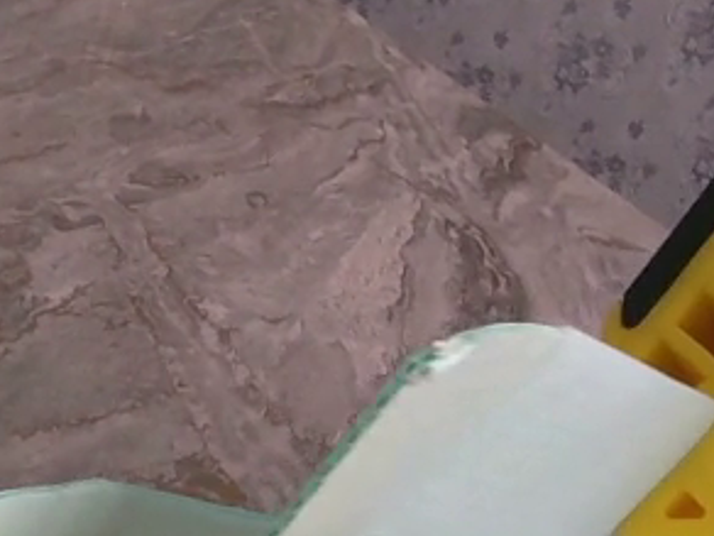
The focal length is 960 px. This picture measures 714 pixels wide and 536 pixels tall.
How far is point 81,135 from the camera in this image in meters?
0.481

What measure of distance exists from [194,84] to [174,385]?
21.8 cm

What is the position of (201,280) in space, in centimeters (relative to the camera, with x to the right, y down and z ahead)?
(-7.4, 0.6, 45.0)

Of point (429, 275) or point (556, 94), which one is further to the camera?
point (556, 94)

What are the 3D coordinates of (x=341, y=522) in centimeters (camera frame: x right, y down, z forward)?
(-0.2, 3.0, 11.4)

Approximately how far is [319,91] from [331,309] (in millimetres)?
183

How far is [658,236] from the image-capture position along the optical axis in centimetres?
66.0

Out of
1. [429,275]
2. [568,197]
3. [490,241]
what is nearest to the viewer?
[429,275]

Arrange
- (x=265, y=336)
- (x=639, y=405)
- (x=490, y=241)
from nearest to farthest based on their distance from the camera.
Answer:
(x=639, y=405)
(x=265, y=336)
(x=490, y=241)

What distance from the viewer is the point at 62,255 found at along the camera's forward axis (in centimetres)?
42.2

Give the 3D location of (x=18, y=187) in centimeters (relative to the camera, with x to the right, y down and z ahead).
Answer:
(-16.0, -3.8, 43.7)

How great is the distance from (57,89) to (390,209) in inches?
7.69

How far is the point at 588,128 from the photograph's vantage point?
0.733 m

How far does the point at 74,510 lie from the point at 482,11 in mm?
679

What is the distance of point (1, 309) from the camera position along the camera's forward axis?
1.269 feet

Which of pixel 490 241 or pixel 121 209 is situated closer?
pixel 121 209

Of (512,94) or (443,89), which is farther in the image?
(512,94)

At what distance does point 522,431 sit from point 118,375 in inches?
11.41

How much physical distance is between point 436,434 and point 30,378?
293mm

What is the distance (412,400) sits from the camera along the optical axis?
102 mm

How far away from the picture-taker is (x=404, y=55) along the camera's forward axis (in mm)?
680

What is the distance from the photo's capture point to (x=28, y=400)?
1.192ft

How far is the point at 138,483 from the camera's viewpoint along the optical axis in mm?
362
